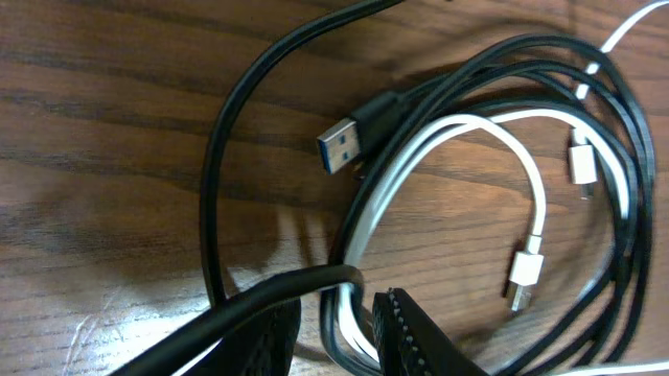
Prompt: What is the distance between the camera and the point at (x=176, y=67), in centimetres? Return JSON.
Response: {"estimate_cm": 9.0}

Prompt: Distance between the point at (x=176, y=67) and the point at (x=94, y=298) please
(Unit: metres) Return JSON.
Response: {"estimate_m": 0.067}

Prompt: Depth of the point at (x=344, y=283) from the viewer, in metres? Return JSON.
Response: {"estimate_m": 0.106}

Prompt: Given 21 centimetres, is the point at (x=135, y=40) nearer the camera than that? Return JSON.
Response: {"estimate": true}

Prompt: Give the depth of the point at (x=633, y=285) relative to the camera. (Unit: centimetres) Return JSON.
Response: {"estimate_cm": 17.3}

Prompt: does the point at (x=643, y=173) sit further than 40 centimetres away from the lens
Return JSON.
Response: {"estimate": false}

